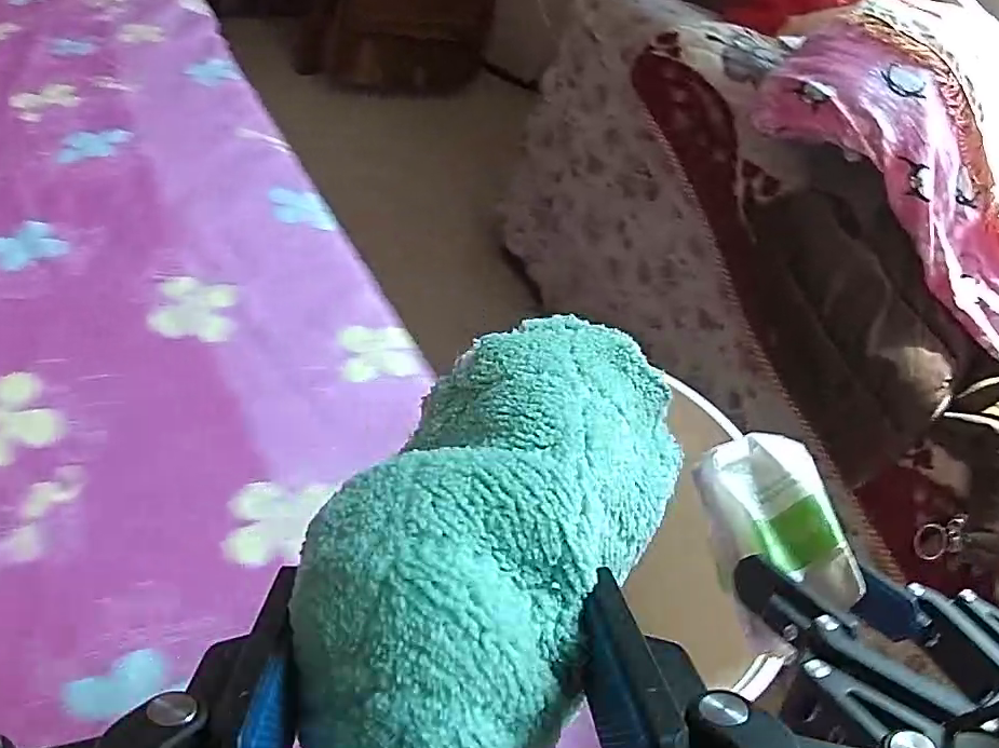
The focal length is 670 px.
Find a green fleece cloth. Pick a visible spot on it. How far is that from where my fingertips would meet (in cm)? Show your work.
Where the fingertips would meet: pixel (436, 588), depth ~ 13.1 cm
Green fleece cloth: pixel (448, 568), depth ~ 9.8 cm
Forward = object depth - fingertip depth = 9.8 - 13.1 = -3.3 cm
Right of the fingertips ~ 0.2 cm
Down from the fingertips ~ -1.2 cm
Distance = sqrt(forward**2 + right**2 + down**2) = sqrt((-3.3)**2 + 0.2**2 + (-1.2)**2) = 3.5 cm
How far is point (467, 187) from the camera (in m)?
1.197
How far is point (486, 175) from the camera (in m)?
1.247
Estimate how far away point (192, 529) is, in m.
0.213
